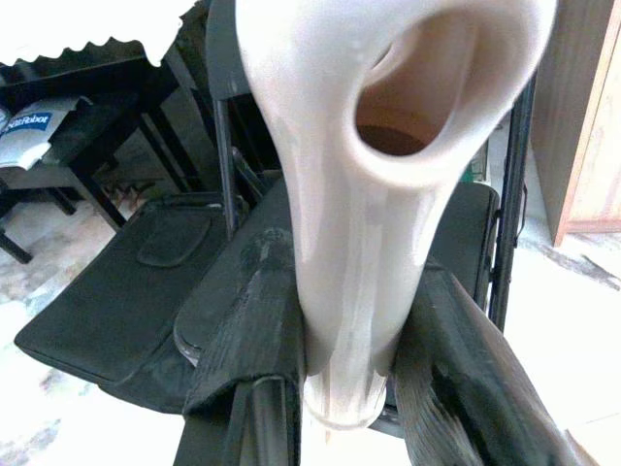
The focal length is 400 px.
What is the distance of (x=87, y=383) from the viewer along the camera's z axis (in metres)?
1.009

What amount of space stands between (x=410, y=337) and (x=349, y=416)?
41 millimetres

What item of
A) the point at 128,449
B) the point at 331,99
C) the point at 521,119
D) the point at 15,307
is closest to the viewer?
the point at 331,99

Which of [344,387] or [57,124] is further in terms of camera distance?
[57,124]

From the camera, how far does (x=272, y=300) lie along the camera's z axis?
0.068 metres

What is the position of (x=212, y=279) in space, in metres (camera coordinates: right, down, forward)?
(-0.147, 0.066, 0.588)

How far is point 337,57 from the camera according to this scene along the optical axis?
0.161ft

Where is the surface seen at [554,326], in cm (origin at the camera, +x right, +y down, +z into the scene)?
(50.9, 19.2, 81.9)

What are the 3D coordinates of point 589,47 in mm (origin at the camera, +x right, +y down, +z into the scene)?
(476, -321, 668)

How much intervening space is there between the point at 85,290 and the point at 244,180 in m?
0.483

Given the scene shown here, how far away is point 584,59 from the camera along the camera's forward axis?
0.691 meters

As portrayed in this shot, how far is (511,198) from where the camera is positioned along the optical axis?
46.6 centimetres

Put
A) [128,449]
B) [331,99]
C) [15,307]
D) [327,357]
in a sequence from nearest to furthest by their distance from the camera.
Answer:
[331,99], [327,357], [128,449], [15,307]

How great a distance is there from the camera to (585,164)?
76.7 centimetres

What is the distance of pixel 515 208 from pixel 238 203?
0.423 meters

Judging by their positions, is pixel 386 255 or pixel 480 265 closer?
pixel 386 255

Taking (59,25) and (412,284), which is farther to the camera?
(59,25)

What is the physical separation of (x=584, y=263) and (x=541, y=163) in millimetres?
281

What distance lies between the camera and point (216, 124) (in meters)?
0.610

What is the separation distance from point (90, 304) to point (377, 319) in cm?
96.0

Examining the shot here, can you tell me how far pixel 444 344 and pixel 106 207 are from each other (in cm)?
113.7

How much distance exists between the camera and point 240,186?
0.718m

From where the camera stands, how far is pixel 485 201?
1.859 feet
